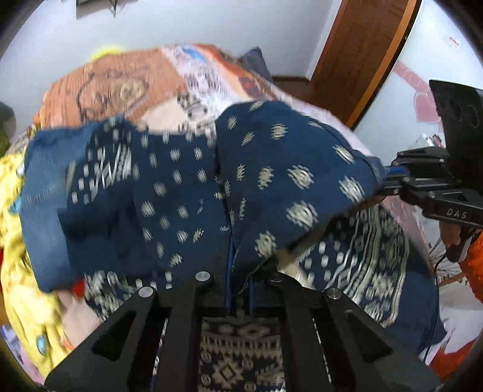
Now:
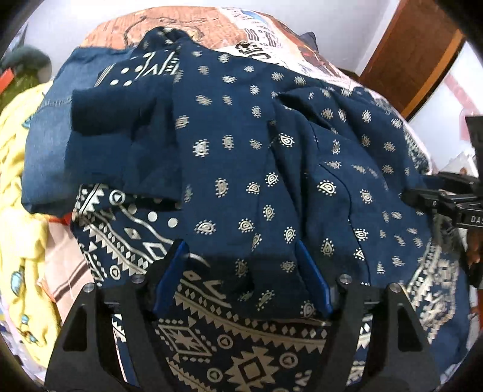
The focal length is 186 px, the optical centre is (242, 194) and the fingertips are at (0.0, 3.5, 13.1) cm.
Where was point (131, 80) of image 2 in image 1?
[94, 181]
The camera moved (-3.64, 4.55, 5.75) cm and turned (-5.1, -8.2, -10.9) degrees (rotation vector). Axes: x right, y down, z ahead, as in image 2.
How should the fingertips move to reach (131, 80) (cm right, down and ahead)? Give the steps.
In image 1: (94, 181)
Lens distortion: too large to triangulate
Estimated depth ≈ 12.5 cm
Right of the camera ≈ -10.2 cm
Down from the camera ≈ -10.5 cm
Offset = (right, down, depth) - fingertips = (-10.2, -10.5, 12.5) - (0.0, 3.5, 13.1) = (-10.2, -14.0, -0.6) cm
If I closed now, would that point be between the fingertips? no
